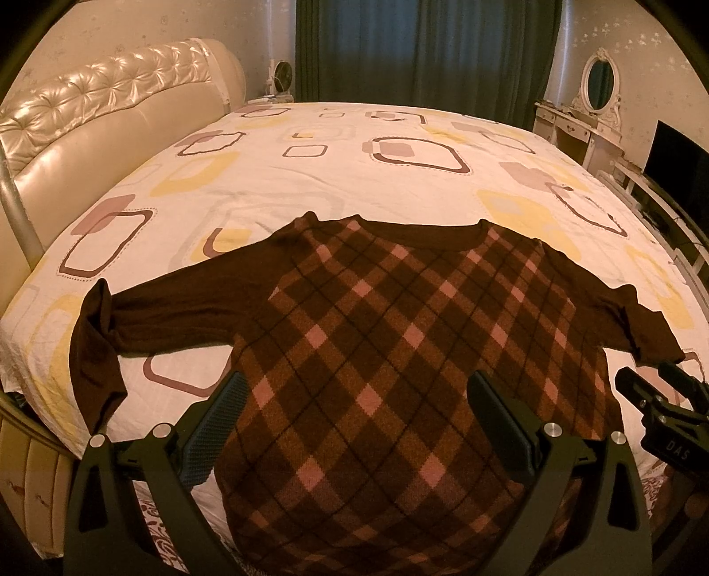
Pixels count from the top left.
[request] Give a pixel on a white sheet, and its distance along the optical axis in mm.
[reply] (311, 177), 480mm
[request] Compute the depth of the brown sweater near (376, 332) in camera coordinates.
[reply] 240mm
